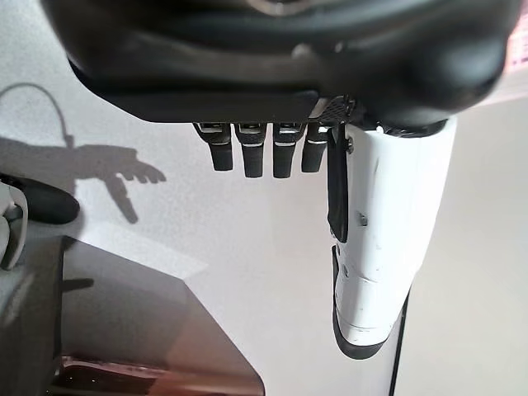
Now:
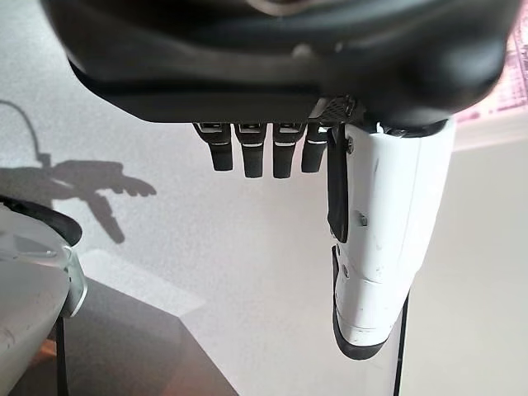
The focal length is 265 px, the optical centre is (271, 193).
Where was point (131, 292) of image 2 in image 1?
[135, 258]
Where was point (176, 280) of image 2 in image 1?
[179, 246]
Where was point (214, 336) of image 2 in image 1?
[217, 296]
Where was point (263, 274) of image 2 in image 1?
[265, 240]
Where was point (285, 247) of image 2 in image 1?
[286, 215]
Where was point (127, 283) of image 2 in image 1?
[131, 250]
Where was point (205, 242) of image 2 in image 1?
[205, 211]
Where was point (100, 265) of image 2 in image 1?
[103, 234]
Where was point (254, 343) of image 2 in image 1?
[257, 303]
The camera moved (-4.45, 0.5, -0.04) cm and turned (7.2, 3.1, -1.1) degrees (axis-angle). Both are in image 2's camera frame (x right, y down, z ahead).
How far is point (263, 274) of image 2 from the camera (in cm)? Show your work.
Same point in image 1: (265, 240)
Lens distortion: small
Corrected for the turn = (265, 240) rotated by (-7.2, -3.1, 1.1) degrees = (249, 275)
Parallax in x = 249 - 263 = -14 px
Pixels from centre = 249 - 271 = -22 px
Depth = (focal length · move right - pixels from centre · move ahead) / parallax = (265 · (-4.45) - (-22) · (-0.04)) / (-14) = (-1179.25 - 0.88) / (-14) = -1180.13 / (-14) = 84.3 cm
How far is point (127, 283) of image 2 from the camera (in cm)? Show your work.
Same point in image 1: (131, 250)
Lens distortion: small
Corrected for the turn = (131, 250) rotated by (-7.2, -3.1, 1.1) degrees = (105, 285)
Parallax in x = 105 - 127 = -22 px
Pixels from centre = 105 - 271 = -166 px
Depth = (focal length · move right - pixels from centre · move ahead) / parallax = (265 · (-4.45) - (-166) · (-0.04)) / (-22) = (-1179.25 - 6.64) / (-22) = -1185.89 / (-22) = 53.9 cm
